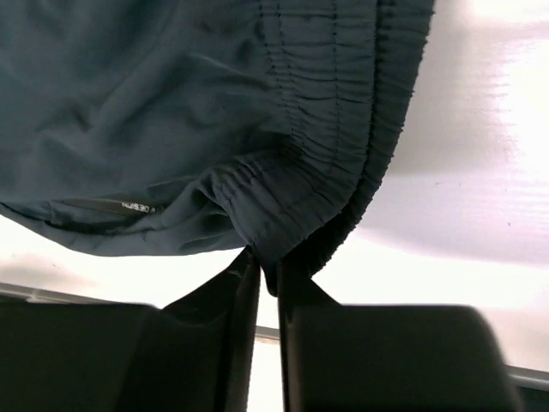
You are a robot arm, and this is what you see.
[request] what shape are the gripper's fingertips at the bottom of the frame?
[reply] Blocky, with rounded outer corners
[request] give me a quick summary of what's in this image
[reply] A black two-finger gripper is pinching the elastic edge of a dark blue-grey garment with a zip, over a shiny white surface.
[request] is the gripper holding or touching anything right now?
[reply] Yes, it's pinching the gathered edge of a dark garment.
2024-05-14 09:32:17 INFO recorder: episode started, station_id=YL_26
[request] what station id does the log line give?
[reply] The station id is YL_26.
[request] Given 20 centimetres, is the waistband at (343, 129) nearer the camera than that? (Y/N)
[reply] Y
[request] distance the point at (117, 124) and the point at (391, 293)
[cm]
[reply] 17.8 centimetres
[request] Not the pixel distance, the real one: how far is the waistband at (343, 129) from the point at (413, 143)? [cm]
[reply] 3.1 centimetres
